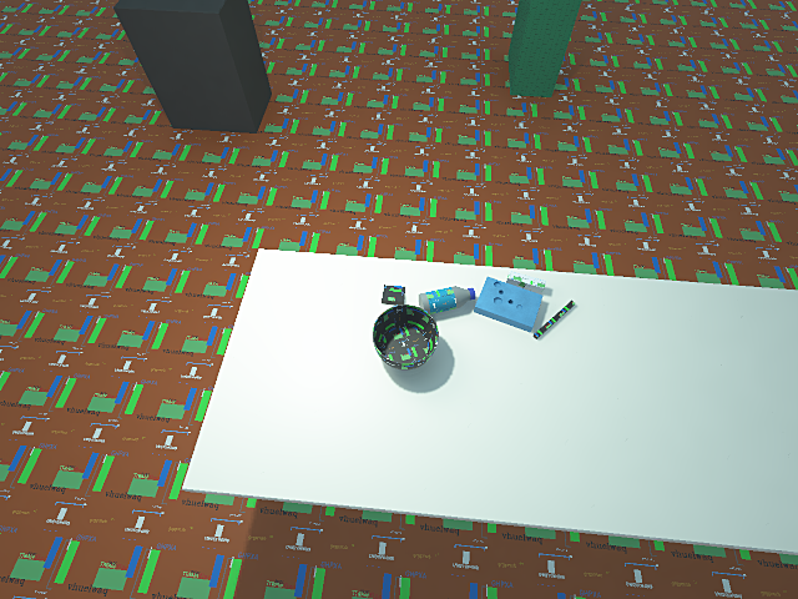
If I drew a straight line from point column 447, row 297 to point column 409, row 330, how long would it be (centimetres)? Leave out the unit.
12.1
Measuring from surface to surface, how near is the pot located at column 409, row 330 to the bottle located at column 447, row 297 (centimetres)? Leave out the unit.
1.9
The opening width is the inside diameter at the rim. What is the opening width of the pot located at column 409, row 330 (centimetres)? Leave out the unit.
14.7
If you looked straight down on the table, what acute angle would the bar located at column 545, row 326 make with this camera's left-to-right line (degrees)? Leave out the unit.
41
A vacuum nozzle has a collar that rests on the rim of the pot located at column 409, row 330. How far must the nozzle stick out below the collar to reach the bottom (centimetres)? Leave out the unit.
7.4
